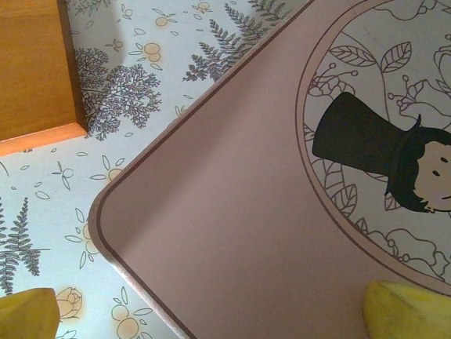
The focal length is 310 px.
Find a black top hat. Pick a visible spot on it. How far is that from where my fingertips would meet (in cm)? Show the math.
Where the fingertips would meet: at (209, 300), depth ~ 9.4 cm
Black top hat: at (354, 137), depth ~ 10.7 cm
Forward = object depth - fingertip depth = 10.7 - 9.4 = 1.3 cm
Right of the fingertips ~ 5.1 cm
Down from the fingertips ~ -5.2 cm
Distance = sqrt(forward**2 + right**2 + down**2) = sqrt(1.3**2 + 5.1**2 + (-5.2)**2) = 7.4 cm
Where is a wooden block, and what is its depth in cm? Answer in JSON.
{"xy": [15, 89], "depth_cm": 19.4}
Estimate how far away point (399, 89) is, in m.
0.113
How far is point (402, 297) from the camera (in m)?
0.078
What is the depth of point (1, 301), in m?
0.081
